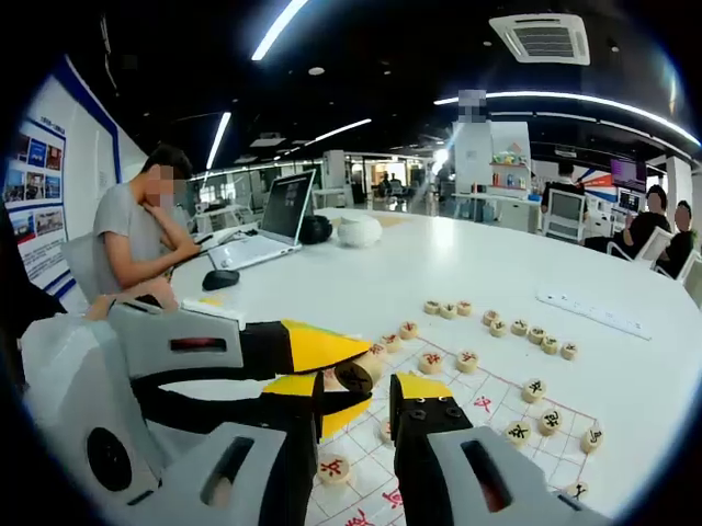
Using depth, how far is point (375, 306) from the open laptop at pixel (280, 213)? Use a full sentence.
Between point (375, 306) and the open laptop at pixel (280, 213), the distance is 0.580 m.

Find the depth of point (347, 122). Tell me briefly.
Point (347, 122) has a depth from the camera of 4.500 m.

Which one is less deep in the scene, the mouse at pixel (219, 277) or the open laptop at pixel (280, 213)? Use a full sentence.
Looking at the mouse at pixel (219, 277) and the open laptop at pixel (280, 213), what sits nearer the lens is the mouse.

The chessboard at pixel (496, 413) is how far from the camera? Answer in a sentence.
The distance between the camera and the chessboard at pixel (496, 413) comes out to 0.156 m.

